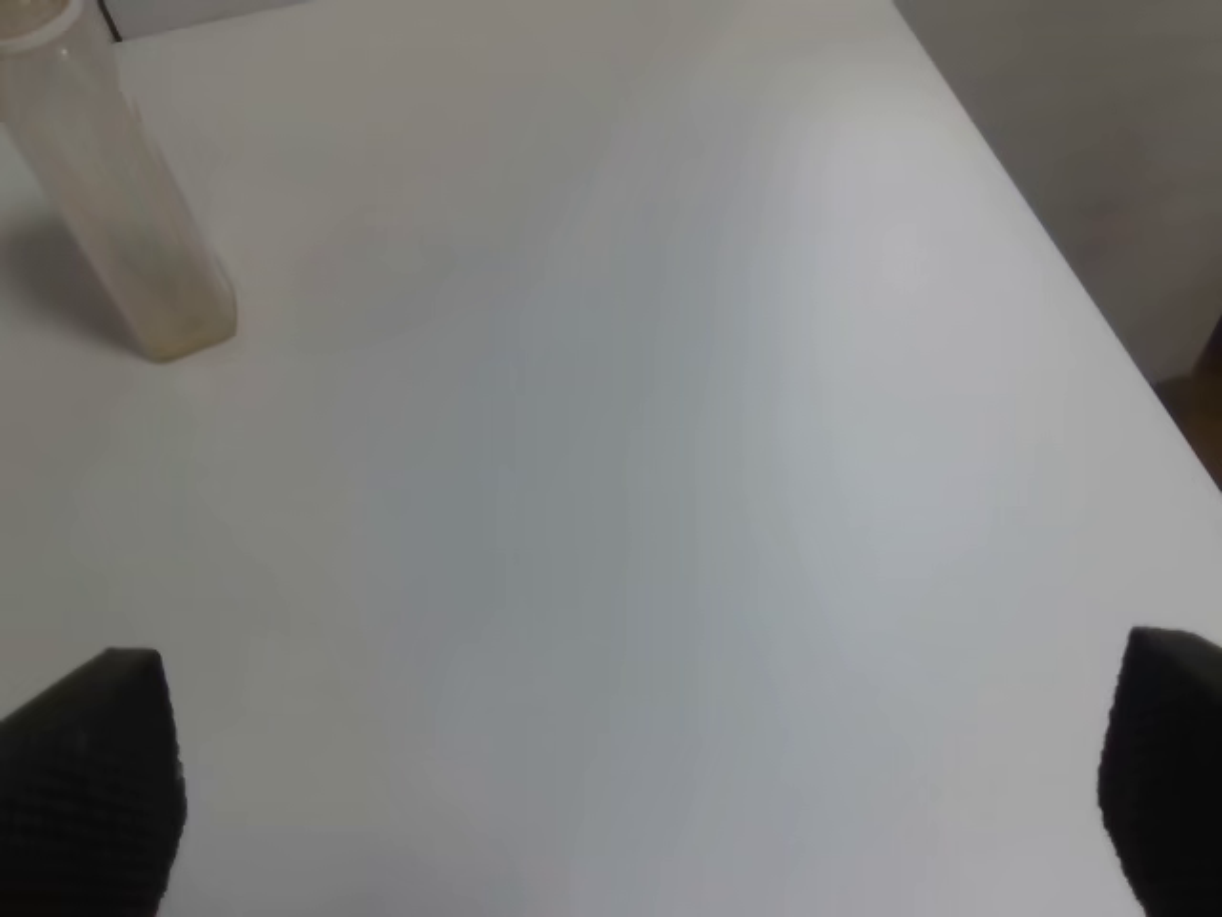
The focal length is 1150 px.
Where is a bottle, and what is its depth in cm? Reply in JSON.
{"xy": [73, 125], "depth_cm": 40.3}
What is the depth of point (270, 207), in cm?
54.0
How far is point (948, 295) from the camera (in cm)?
46.8
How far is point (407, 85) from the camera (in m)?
0.593
